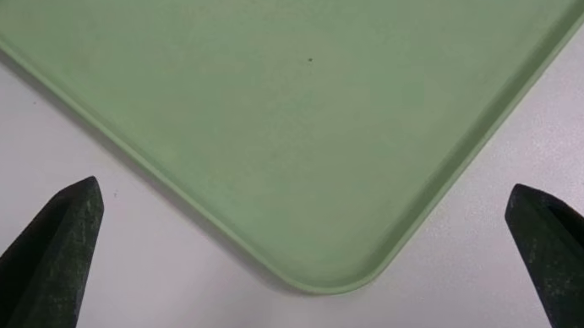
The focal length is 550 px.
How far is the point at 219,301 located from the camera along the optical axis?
252 millimetres

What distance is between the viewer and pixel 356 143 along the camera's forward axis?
26.1 cm

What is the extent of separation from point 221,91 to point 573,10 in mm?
170

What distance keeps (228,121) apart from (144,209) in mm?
59

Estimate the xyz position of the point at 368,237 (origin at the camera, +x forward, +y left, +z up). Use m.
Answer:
(0.254, -0.035, -0.034)

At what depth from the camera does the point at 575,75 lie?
10.46 inches

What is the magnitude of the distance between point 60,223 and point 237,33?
18.8 centimetres

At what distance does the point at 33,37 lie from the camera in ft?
0.891

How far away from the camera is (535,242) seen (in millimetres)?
111

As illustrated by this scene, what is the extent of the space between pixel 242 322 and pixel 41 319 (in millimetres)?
176

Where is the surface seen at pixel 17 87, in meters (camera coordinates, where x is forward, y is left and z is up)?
(0.270, 0.138, 0.038)

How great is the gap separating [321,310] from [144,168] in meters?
0.109

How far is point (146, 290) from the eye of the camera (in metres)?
0.253

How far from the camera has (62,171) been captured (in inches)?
10.36

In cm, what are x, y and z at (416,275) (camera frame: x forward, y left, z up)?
(25.2, -5.7, -5.2)

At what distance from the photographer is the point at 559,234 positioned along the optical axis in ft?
0.333

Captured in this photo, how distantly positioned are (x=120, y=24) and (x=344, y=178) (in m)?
0.133

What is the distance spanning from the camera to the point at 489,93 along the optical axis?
264mm
